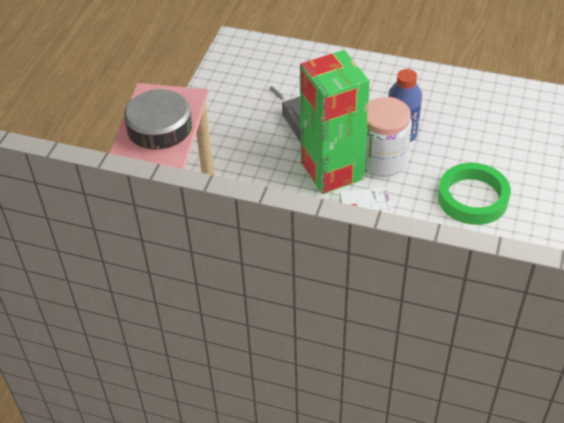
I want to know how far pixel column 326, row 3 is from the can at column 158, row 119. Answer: 2.06 meters
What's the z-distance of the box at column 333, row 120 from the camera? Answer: 1.23 meters
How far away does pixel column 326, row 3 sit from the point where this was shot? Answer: 3.09 meters
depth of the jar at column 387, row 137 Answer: 1.29 meters
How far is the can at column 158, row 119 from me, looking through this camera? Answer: 1.14 meters
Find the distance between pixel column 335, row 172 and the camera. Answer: 1.31 meters
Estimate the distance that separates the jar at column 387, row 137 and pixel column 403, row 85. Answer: 0.09 meters
